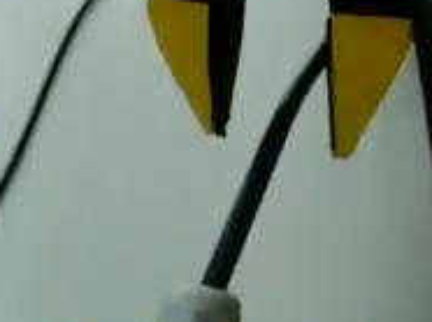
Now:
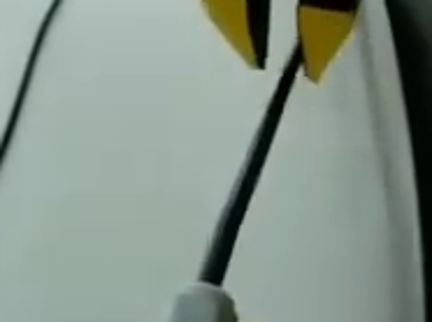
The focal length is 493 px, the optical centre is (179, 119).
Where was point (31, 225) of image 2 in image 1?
[46, 217]
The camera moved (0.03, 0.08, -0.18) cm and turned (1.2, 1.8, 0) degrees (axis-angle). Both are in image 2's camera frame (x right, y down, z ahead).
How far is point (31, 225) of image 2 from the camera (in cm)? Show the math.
Same point in image 1: (46, 217)
Lens distortion: too large to triangulate
Estimated depth ≈ 30.9 cm
